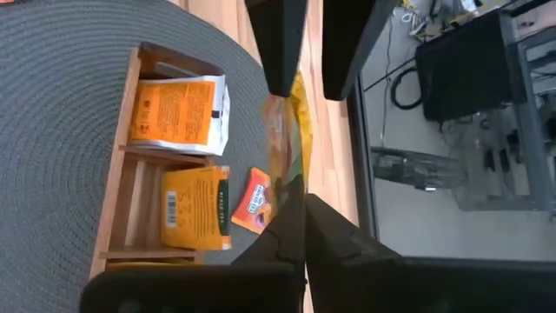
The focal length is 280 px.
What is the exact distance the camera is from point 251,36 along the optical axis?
348 mm

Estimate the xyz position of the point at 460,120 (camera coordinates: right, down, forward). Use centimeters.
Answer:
(160.1, -33.0, 241.4)

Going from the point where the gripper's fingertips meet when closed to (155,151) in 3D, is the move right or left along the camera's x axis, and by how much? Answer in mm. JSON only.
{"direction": "left", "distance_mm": 106}

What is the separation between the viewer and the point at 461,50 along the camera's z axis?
77.60 inches

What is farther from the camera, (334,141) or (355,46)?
(334,141)

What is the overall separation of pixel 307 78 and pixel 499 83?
2.113 meters

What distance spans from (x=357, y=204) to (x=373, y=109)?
4.882 feet

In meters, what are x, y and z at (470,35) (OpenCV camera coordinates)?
(1.357, -0.859, 1.941)

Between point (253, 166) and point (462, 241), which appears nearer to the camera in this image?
point (253, 166)

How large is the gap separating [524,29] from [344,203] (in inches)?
110.34

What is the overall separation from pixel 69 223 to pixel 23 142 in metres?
0.071

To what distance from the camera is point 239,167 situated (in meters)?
0.313

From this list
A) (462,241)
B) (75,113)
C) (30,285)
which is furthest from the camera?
(462,241)

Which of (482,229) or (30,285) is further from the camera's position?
(482,229)

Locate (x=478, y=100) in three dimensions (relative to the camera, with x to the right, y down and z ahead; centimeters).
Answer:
(141.9, -40.7, 195.3)

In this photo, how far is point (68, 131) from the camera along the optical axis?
0.756ft

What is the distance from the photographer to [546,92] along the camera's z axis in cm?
239.0

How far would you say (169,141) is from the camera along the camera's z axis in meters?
0.227

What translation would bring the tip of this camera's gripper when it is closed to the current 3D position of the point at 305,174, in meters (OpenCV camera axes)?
(0.002, -0.012, 0.006)

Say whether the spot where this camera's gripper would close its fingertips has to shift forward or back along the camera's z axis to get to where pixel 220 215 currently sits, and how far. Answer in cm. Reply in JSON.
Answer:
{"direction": "forward", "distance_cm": 11.1}

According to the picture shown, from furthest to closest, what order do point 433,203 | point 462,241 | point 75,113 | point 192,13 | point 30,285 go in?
point 462,241
point 433,203
point 192,13
point 75,113
point 30,285

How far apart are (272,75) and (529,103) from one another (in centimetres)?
283.8

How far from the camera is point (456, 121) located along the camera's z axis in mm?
2361

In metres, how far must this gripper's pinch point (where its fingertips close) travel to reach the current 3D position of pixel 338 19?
0.087

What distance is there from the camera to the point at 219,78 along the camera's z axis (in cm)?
24.1

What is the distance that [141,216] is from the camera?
0.248 metres

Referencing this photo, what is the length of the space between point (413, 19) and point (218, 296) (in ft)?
9.000
